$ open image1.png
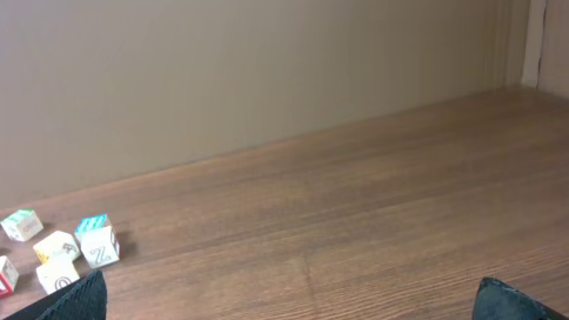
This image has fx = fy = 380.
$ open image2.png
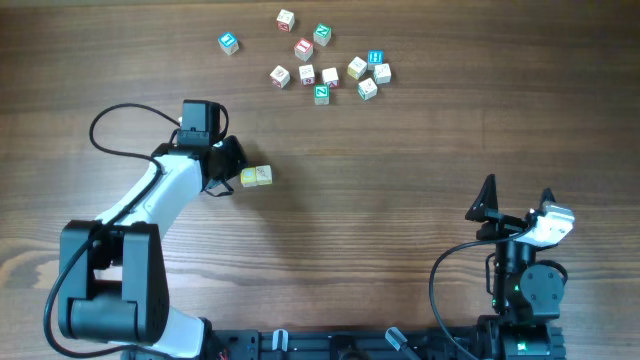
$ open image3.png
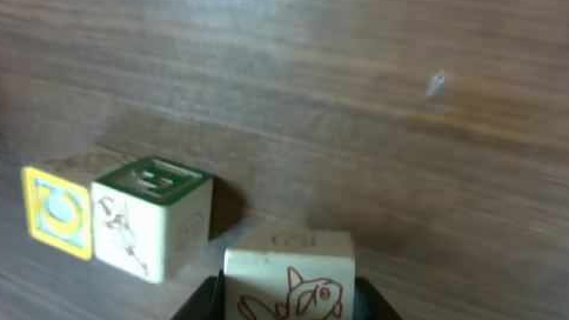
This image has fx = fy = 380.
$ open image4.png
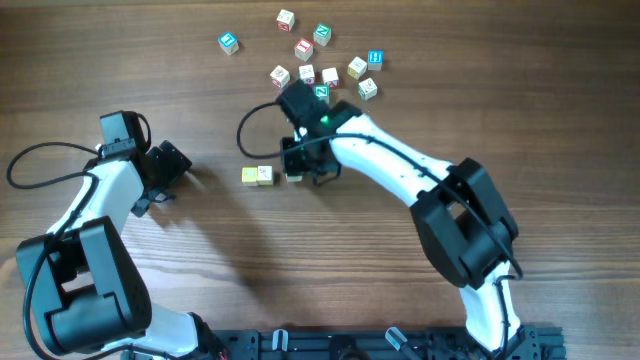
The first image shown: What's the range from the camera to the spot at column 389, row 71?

It's about 64.3 cm away.

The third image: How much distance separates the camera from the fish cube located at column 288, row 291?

8.5 cm.

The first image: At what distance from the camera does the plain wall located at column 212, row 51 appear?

Estimated at 57.0 cm.

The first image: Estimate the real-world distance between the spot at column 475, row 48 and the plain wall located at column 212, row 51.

Close to 45.5 cm.

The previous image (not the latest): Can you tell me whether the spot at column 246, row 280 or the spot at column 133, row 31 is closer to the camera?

That would be the spot at column 246, row 280.

